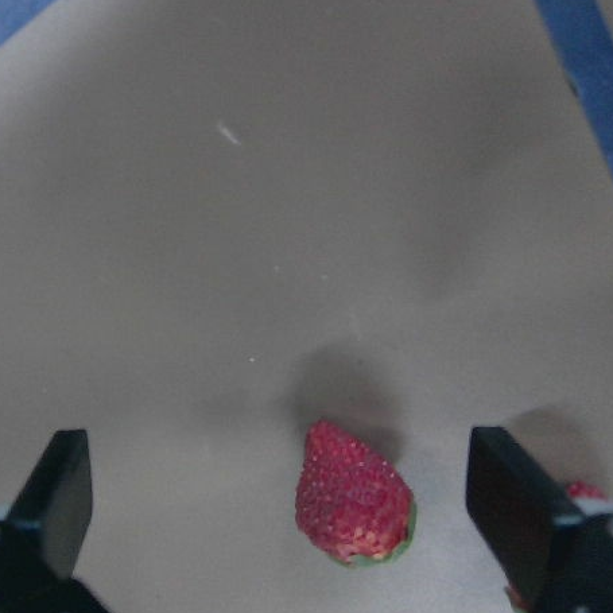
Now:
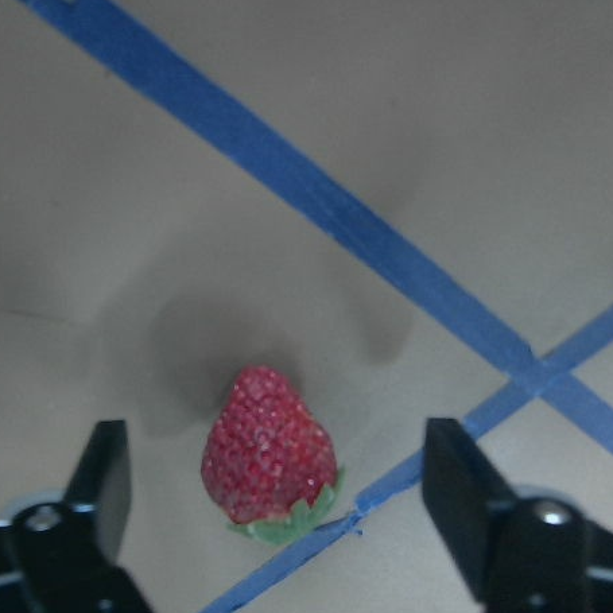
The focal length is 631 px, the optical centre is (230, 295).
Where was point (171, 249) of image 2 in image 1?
[584, 369]
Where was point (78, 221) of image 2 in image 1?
[528, 320]
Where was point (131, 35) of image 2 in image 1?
out of view
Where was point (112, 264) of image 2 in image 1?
[528, 362]
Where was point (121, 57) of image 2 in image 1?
out of view
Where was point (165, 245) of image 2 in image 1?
[582, 364]
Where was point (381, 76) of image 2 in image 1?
out of view
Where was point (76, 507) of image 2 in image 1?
on the gripper
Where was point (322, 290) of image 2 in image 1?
out of view
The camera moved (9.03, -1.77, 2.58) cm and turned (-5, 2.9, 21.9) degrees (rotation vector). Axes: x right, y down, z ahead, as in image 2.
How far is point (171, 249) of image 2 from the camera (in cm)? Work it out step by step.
Match in image 1: (584, 369)
Lens distortion: small
Corrected for the turn = (584, 369) rotated by (5, -2.9, -21.9) degrees = (536, 186)
Disparity in x = 536 - 171 = 365 px
Pixels from centre = 536 - 230 = 306 px
Depth = (focal length * move right - pixels from centre * move ahead) / disparity = (631 * 9.03 - 306 * 2.58) / 365 = (5697.93 - 789.48) / 365 = 4908.45 / 365 = 13.4 cm
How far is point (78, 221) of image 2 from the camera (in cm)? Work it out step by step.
Match in image 1: (528, 320)
Lens distortion: small
Corrected for the turn = (528, 320) rotated by (5, -2.9, -21.9) degrees = (470, 161)
Disparity in x = 470 - 78 = 392 px
Pixels from centre = 470 - 230 = 240 px
Depth = (focal length * move right - pixels from centre * move ahead) / disparity = (631 * 9.03 - 240 * 2.58) / 392 = (5697.93 - 619.2) / 392 = 5078.73 / 392 = 13.0 cm
